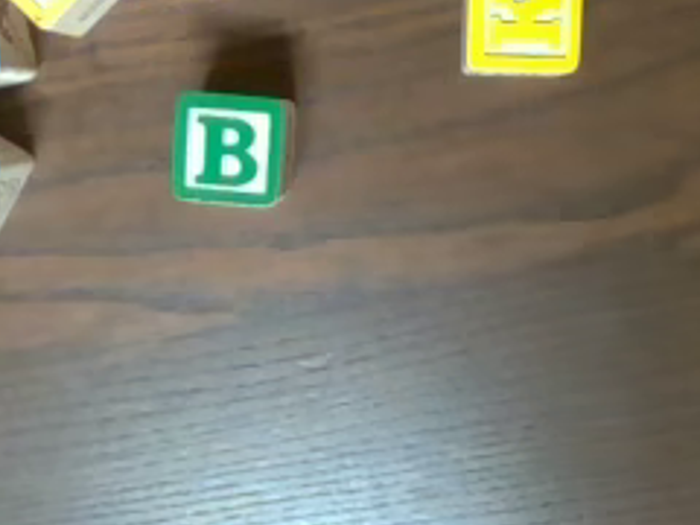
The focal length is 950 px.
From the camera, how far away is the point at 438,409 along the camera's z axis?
304mm

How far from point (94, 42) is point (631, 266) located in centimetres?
18.0

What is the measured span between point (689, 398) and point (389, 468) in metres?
0.10

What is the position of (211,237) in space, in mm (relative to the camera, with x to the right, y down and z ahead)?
(-44, -8, 300)

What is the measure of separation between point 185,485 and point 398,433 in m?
0.07

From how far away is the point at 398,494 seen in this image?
30.9 cm

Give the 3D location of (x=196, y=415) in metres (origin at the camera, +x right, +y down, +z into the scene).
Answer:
(-0.050, 0.050, 0.309)

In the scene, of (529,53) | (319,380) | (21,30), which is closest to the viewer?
(529,53)

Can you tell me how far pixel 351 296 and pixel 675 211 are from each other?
104 millimetres

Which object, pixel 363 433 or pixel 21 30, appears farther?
pixel 363 433

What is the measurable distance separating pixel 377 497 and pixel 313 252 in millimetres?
83

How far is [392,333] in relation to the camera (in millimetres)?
301

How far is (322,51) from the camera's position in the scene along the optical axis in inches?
11.38

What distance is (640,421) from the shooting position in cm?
30.1

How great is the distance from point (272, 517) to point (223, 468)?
2.3 centimetres

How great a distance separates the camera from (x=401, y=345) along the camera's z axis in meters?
0.30

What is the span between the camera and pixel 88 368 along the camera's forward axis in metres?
0.31

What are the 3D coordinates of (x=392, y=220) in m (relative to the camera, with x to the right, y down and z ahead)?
(0.013, -0.013, 0.296)

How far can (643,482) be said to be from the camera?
0.30 meters

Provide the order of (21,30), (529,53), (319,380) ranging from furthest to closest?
(319,380), (21,30), (529,53)

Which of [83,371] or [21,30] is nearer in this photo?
[21,30]

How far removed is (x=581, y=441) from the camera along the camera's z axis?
303 millimetres

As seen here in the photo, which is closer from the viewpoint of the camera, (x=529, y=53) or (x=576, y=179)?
(x=529, y=53)
